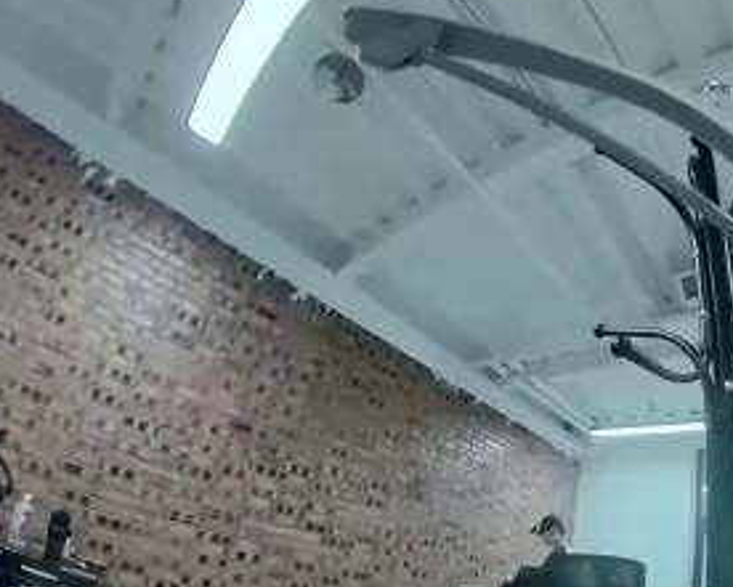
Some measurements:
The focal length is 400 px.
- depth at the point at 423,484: 4.159 m
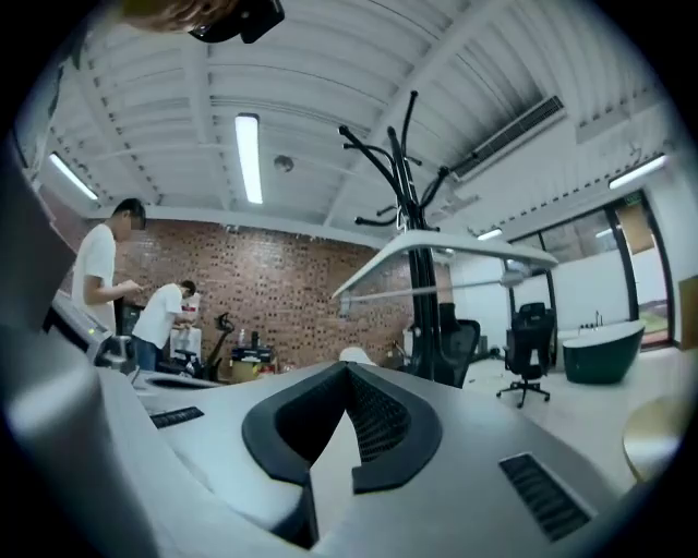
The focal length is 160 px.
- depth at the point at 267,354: 2.574 m
